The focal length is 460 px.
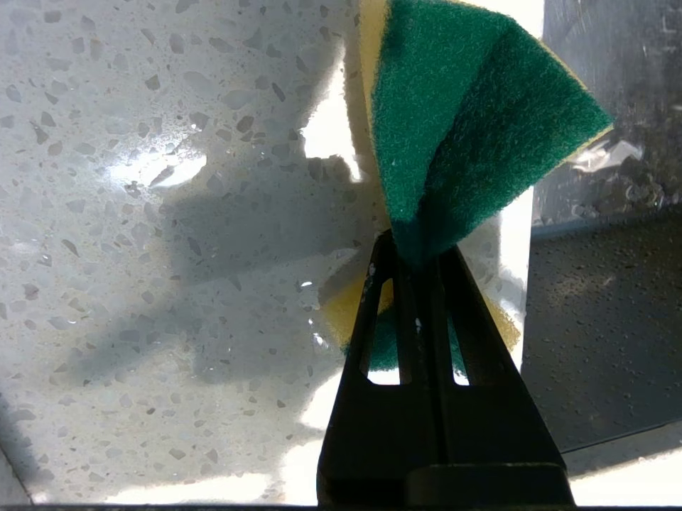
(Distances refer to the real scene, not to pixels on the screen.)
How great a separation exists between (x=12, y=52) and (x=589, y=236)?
38.7cm

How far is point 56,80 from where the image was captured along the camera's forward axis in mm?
100

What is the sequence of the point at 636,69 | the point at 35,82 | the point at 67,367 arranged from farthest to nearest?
the point at 636,69, the point at 67,367, the point at 35,82

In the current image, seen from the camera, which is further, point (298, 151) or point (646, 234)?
point (646, 234)

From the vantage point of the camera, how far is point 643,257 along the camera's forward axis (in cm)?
33.5

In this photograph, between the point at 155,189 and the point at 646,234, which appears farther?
the point at 646,234

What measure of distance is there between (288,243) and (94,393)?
0.067 metres

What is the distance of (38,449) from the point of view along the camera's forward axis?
13.1cm

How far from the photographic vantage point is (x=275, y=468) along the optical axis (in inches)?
5.87

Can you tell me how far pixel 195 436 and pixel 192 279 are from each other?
0.168 ft

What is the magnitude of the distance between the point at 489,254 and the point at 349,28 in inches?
2.78

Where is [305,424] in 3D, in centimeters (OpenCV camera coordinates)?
(-1.1, 5.3, 14.4)

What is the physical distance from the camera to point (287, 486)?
15.3 centimetres

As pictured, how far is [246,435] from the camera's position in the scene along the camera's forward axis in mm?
142

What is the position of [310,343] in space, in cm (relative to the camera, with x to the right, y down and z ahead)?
(-0.9, 2.6, 13.4)

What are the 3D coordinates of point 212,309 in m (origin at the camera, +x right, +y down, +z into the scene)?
(-0.034, 0.015, 0.125)

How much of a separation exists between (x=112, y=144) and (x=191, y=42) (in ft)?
0.094

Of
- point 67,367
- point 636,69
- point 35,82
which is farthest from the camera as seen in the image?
point 636,69

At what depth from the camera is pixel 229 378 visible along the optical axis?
13.3 cm

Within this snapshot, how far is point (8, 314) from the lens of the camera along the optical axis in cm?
11.6

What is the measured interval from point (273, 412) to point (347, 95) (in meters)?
0.094

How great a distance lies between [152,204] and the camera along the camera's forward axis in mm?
112

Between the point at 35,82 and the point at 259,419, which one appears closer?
the point at 35,82
